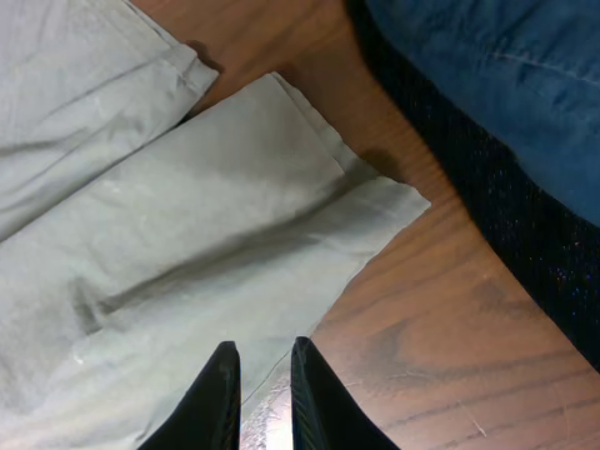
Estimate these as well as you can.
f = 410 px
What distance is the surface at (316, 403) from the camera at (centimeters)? Roughly 6.4 cm.
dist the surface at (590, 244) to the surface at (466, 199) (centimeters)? Roughly 6.5 cm.
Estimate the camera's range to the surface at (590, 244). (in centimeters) Roughly 22.9 cm.
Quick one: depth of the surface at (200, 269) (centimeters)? Roughly 26.3 cm.
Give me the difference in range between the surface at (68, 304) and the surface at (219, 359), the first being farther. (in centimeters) Roughly 18.7 cm.
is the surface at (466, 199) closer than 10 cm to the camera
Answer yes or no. No.
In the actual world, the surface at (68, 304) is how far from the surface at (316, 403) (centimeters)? Roughly 26.3 cm.
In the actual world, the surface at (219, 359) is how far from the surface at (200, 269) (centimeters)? Roughly 18.8 cm.
